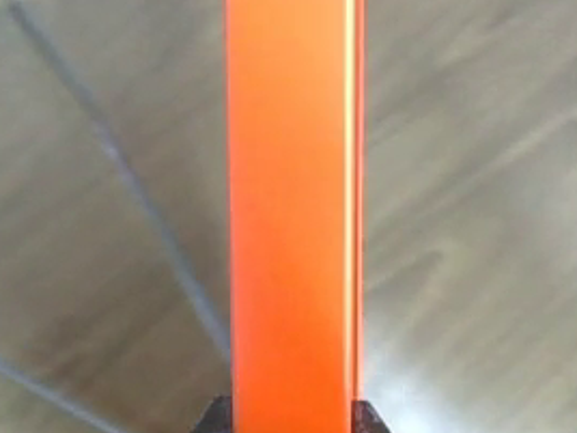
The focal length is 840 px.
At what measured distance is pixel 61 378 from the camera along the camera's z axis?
0.36 m

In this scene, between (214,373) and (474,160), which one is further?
(474,160)

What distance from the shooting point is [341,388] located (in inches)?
4.26

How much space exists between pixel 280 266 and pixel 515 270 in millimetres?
319

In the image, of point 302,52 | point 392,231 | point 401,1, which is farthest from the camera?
point 401,1

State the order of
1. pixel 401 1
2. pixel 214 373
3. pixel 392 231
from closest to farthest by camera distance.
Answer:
pixel 214 373 → pixel 392 231 → pixel 401 1

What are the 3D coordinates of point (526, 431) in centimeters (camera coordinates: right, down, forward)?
(11.2, 10.1, 38.5)

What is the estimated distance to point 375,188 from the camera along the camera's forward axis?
1.333ft

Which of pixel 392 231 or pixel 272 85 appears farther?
pixel 392 231

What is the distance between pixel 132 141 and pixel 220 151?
4.1cm

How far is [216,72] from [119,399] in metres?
0.16

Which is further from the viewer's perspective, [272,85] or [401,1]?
[401,1]

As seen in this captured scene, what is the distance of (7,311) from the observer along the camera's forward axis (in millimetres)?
367

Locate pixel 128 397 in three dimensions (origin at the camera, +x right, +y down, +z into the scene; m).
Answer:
(-0.070, 0.079, 0.364)

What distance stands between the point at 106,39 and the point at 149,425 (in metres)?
0.18

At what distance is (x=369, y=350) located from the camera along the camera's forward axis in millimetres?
385

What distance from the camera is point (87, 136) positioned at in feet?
1.29

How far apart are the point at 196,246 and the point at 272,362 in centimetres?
28.1

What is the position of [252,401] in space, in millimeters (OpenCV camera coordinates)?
(-5, 24, 109)

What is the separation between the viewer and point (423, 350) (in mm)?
388

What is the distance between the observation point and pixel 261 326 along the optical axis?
108 mm

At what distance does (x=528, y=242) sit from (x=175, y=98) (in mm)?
183

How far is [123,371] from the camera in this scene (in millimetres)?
367
